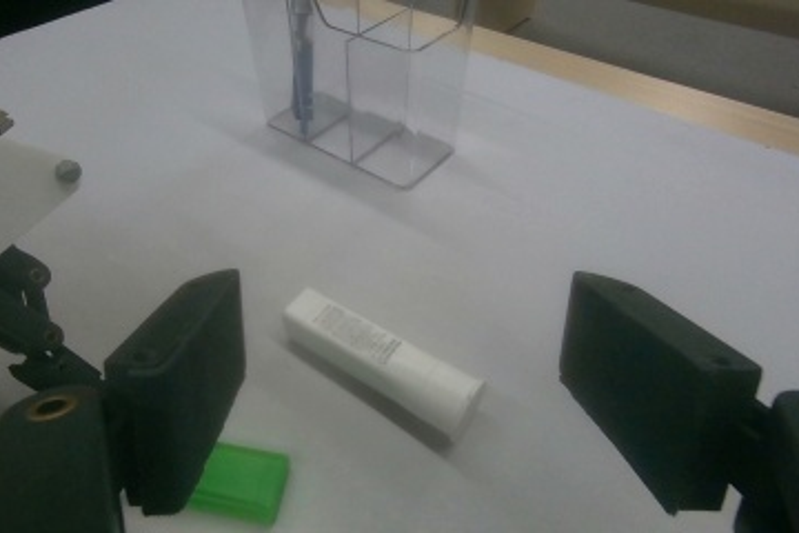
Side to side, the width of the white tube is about 0.023 metres.
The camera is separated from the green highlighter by 0.173 metres.
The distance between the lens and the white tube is 0.182 metres.
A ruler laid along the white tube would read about 0.088 metres.
